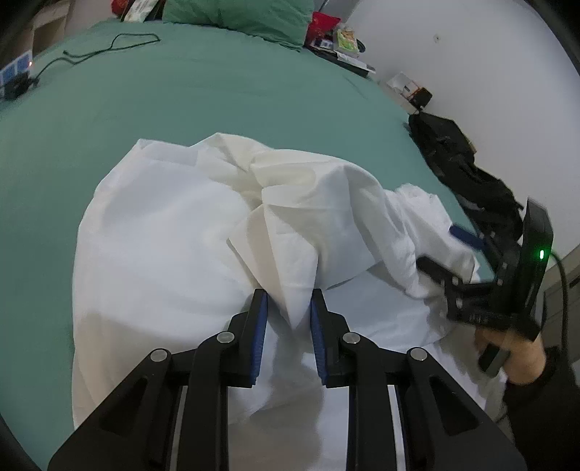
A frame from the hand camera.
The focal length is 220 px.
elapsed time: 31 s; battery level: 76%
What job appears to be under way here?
Someone seems to be folding or straightening a white garment with two grippers.
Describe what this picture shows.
Two black grippers, one from below and one at the right held by a hand, are at a crumpled white garment spread on a green surface.
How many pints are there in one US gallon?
8 pints
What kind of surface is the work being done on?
A flat surface with a green covering
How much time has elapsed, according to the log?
31 s
Need depth of the spot at x=468, y=306 from the camera. Tell me briefly.
Roughly 13.7 centimetres.
